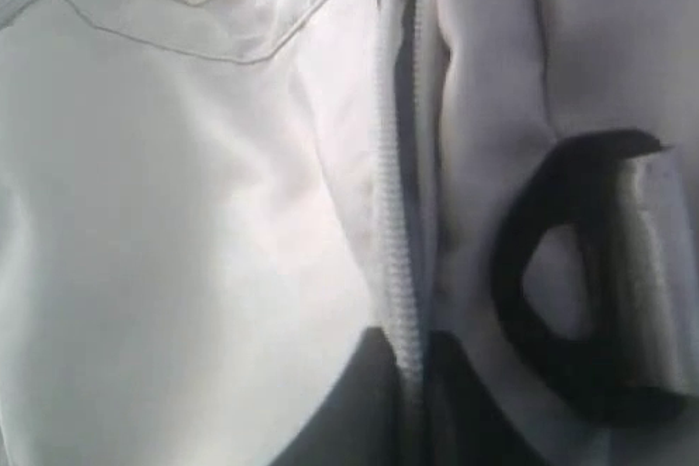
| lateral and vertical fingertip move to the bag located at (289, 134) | Left by 4.5cm, up by 0.2cm. |
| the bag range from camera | 27.0cm. |
